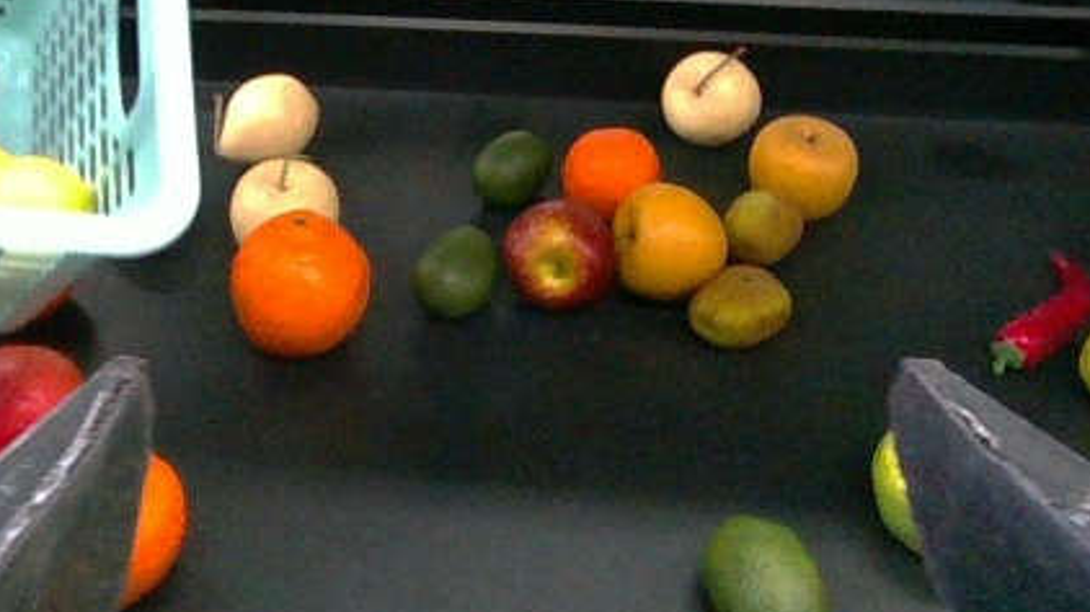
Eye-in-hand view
Does a 20 centimetres opening suffice to grasp the red apple at pixel column 559, row 249 across its width? Answer: Yes.
Can you estimate how far the avocado at pixel column 765, row 584 is from the shelf tier at pixel column 455, row 546? A rough figure will do. Say it as you would aloud. Answer: Seventeen centimetres.
Depth check: which is nearer the camera, the red chili at pixel column 1049, row 308 or the avocado at pixel column 765, row 584? Answer: The avocado.
What is the distance between the red chili at pixel column 1049, row 308 and the red apple at pixel column 559, row 249, measured point to point? A rough figure will do. Say it as you would aloud. Answer: Thirty-six centimetres.
The red apple at pixel column 559, row 249 or the shelf tier at pixel column 455, row 546: which one is farther away from the camera? Answer: The red apple.
